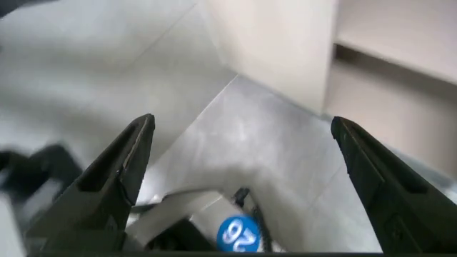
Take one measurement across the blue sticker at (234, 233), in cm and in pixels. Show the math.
Real span ≈ 9.6 cm
Edge pixels: (218, 233), (259, 233)
Span in the image = 259 − 218 = 41 px
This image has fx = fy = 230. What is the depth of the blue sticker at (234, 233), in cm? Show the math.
Depth = focal length × real span / span in the image = 230 × 9.6 / 41 = 53.9 cm
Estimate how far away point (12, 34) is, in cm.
48.0
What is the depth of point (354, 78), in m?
0.758
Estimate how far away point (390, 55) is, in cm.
44.0
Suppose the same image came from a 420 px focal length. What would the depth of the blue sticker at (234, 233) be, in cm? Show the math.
Depth = focal length × real span / span in the image = 420 × 9.6 / 41 = 98.3 cm
